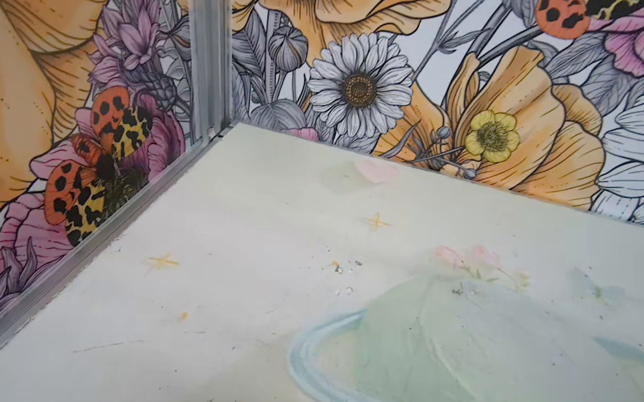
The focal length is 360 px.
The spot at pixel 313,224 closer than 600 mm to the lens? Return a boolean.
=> True
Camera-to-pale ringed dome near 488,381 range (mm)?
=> 238
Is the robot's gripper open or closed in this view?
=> No gripper can be seen here, so its state can't be told.
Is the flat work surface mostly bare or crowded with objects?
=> Mostly bare
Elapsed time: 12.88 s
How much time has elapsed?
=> 12.88 s
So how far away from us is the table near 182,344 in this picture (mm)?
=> 220
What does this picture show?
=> A pale surface decorated with a ringed planet, stars and flowers, bordered by panels covered in bold flower and ladybird-like artwork.
